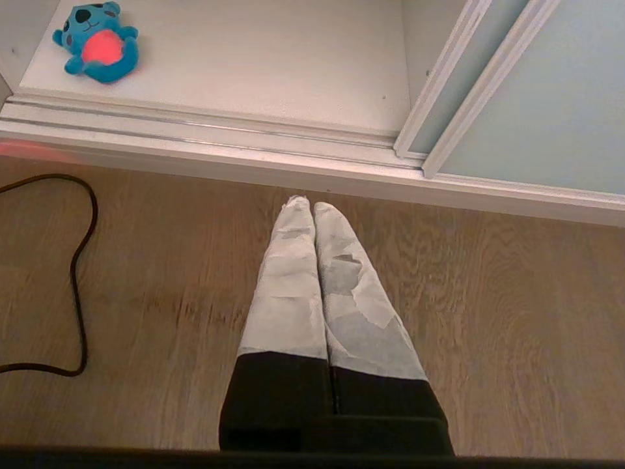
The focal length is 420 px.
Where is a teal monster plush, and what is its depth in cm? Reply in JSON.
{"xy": [99, 42], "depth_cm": 75.9}
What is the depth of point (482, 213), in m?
0.84
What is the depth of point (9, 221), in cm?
75.8
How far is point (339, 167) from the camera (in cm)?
77.8
